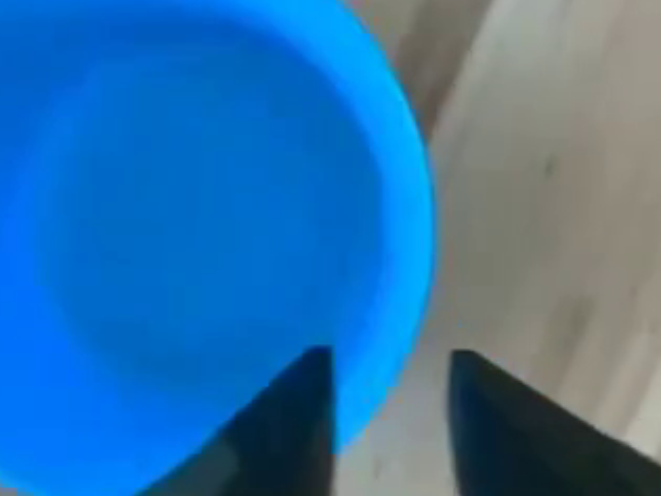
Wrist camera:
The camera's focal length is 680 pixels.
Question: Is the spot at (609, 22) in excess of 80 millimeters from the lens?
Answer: Yep.

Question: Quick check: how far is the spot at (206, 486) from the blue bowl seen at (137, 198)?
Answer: About 130 millimeters.

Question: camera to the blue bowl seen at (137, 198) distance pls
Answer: About 180 millimeters.

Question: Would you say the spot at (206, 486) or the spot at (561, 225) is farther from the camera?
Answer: The spot at (561, 225).

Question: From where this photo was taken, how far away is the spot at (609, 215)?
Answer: About 177 millimeters.

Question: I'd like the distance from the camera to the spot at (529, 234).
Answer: About 179 millimeters.

